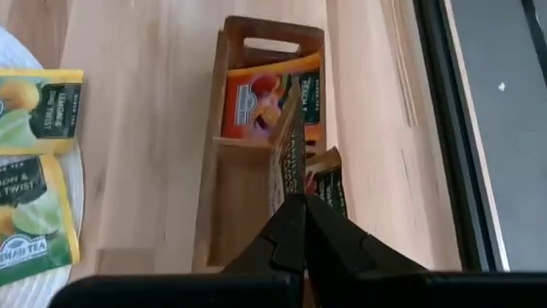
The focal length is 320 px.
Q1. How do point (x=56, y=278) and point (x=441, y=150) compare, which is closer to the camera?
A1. point (x=56, y=278)

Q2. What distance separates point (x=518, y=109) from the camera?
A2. 134.0 cm

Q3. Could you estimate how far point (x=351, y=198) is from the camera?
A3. 25.3 cm

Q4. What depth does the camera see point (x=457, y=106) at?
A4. 27.9 cm

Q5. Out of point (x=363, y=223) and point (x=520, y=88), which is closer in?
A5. point (x=363, y=223)

